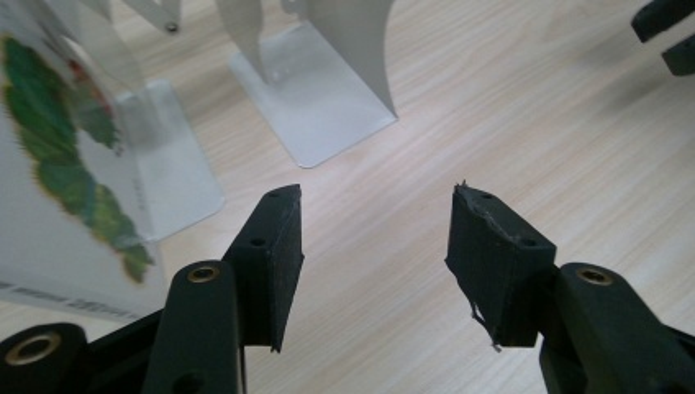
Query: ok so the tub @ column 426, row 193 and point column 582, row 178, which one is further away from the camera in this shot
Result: No tub in view
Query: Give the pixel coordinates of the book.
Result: column 56, row 164
